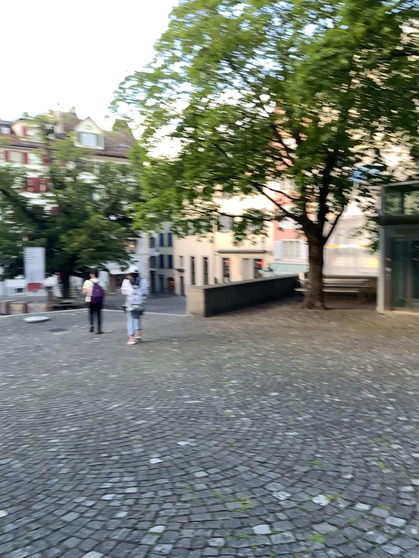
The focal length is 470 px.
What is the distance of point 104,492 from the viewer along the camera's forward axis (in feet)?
9.32

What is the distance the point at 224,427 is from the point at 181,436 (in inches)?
15.6

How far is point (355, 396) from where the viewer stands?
459cm

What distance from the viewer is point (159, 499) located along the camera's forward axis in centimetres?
272

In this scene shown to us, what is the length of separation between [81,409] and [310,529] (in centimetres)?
291

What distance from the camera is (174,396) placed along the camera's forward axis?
4.97 meters

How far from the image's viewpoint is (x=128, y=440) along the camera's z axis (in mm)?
3730

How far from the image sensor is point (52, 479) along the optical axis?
10.1 feet

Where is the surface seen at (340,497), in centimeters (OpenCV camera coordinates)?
(74, 126, 263)

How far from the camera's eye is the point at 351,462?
122 inches

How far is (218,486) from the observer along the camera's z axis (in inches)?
112

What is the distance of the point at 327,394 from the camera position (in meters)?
4.74

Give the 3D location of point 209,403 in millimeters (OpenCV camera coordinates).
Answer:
(9, 1306, 4676)

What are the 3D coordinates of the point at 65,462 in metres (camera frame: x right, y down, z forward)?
(-1.03, 1.36, 3.36)
